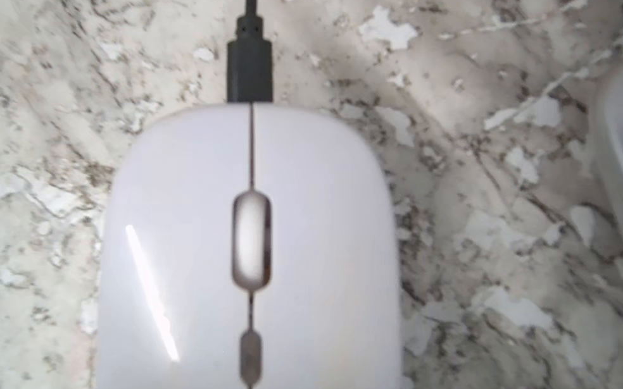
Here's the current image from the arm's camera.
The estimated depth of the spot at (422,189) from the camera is 13.0 cm.
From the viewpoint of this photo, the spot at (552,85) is 13.3 cm away.
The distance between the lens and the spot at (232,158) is 7.6 cm.
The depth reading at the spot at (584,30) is 13.4 cm.
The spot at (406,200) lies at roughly 13.0 cm from the camera.
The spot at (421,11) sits 13.6 cm from the camera.
